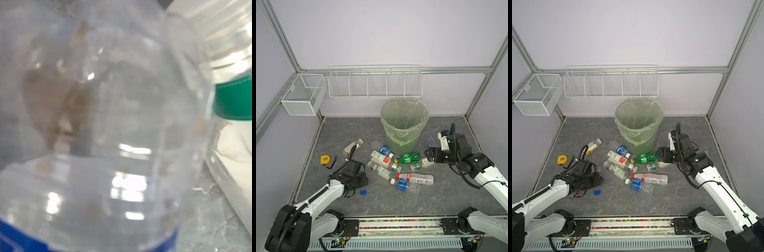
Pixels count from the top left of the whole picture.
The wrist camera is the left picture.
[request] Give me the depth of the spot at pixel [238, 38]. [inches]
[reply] 4.0 inches
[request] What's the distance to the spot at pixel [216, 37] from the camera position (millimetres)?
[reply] 101 millimetres
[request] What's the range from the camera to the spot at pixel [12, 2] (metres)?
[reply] 0.085 metres
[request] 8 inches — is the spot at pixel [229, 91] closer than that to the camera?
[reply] yep
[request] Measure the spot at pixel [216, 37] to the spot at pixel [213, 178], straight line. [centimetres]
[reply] 8.2 centimetres
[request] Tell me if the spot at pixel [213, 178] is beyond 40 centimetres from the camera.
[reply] nope
